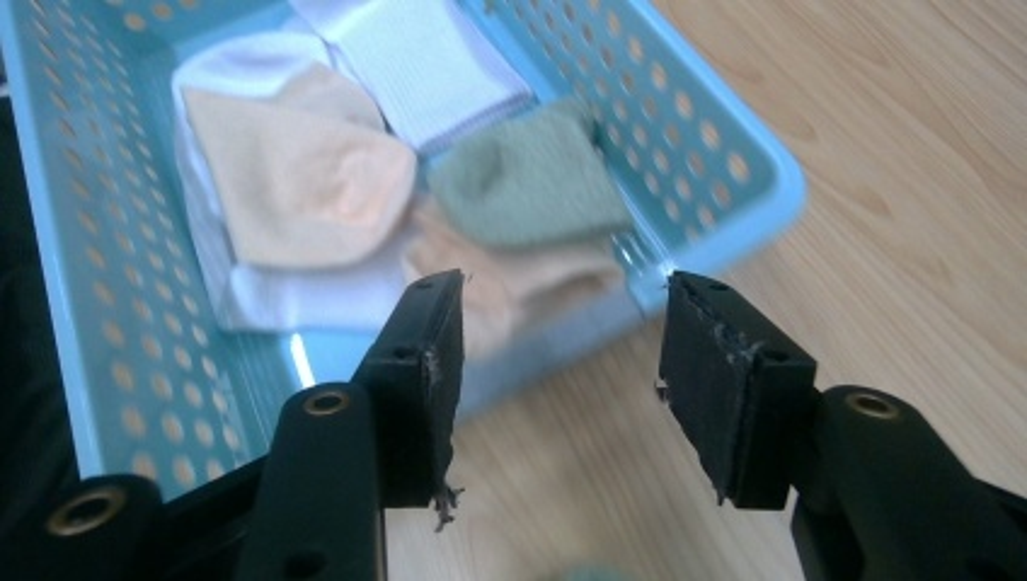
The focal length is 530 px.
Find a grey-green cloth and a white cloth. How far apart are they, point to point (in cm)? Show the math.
Grey-green cloth: at (526, 192), depth ≈ 21.1 cm
White cloth: at (437, 76), depth ≈ 27.1 cm
Difference in the image plane ≈ 8.4 cm
Depth difference = 27.1 - 21.1 = 6.0 cm
Total distance = sqrt(difference in the image plane^2 + depth difference^2) = sqrt(8.4^2 + 6.0^2) = 10.3 cm
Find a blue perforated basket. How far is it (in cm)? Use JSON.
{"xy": [180, 386], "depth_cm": 17.8}
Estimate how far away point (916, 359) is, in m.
0.213
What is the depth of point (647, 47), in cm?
18.7
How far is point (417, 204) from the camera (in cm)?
23.2
